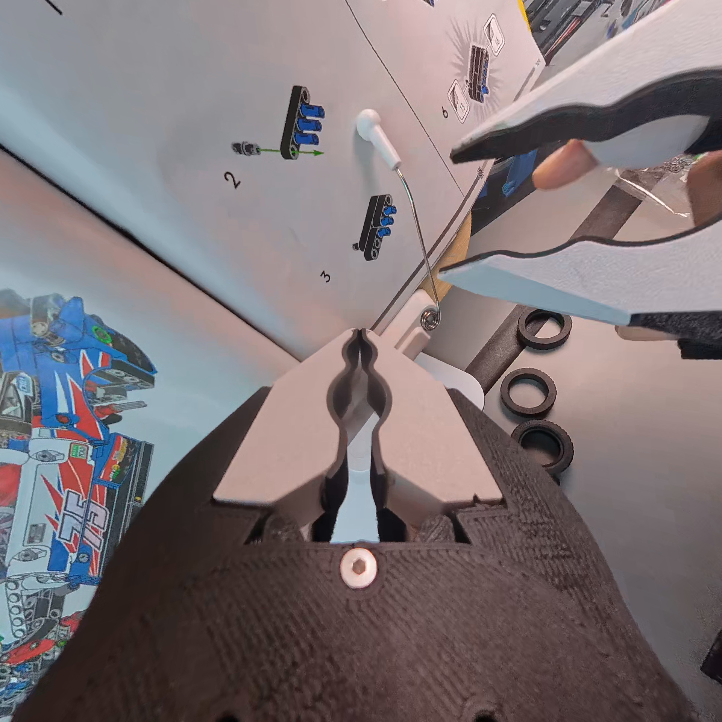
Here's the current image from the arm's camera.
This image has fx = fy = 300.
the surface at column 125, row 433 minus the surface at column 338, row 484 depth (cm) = 4
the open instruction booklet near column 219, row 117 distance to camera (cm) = 10
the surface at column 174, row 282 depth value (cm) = 10
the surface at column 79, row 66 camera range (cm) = 8
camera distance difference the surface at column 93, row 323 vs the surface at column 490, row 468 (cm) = 2
